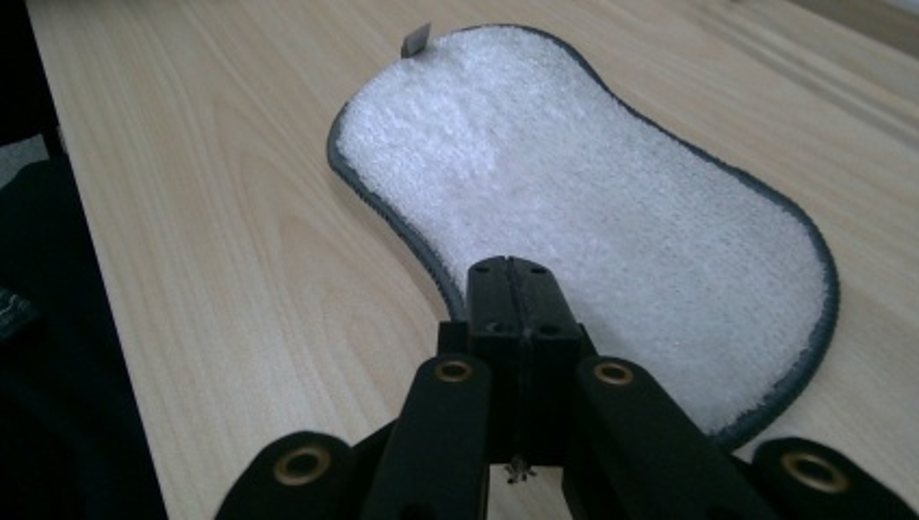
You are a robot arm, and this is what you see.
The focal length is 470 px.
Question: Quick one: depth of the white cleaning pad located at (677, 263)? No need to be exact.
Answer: about 0.13 m

